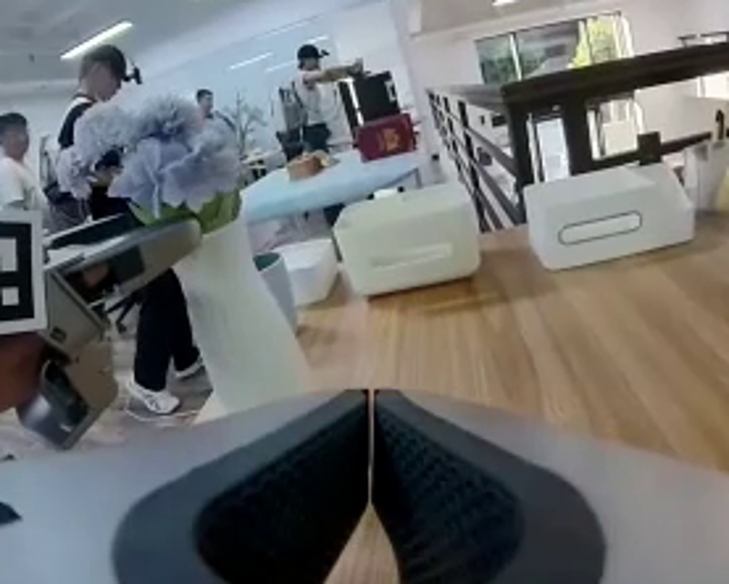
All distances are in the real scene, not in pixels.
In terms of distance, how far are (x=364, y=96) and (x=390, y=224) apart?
291.0cm

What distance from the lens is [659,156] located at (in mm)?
532

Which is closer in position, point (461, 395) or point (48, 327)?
point (48, 327)

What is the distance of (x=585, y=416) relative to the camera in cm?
34.2

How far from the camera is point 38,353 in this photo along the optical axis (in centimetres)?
21.0

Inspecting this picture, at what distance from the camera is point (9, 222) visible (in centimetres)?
16.6

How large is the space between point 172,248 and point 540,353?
1.266ft

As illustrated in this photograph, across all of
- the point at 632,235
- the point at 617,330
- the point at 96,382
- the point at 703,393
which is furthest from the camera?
the point at 632,235

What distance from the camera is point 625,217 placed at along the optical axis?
1.648ft

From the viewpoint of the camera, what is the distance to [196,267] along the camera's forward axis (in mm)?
321

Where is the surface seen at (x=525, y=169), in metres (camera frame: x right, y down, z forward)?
(0.400, -0.290, 0.904)

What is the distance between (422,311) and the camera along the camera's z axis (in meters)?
0.580

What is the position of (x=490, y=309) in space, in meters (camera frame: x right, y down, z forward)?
(0.171, 0.027, 0.534)

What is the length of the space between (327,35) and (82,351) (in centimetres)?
559.9

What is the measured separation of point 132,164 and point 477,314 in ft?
1.451

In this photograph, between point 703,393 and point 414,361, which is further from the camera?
point 414,361

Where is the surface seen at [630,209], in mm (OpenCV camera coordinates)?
(382, -103, 496)

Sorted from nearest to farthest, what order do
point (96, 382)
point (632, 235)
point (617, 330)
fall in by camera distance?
1. point (96, 382)
2. point (617, 330)
3. point (632, 235)

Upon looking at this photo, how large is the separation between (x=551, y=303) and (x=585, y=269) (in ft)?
0.320

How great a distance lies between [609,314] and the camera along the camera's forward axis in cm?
44.6

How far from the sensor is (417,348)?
0.510 m

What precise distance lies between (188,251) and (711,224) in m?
0.734
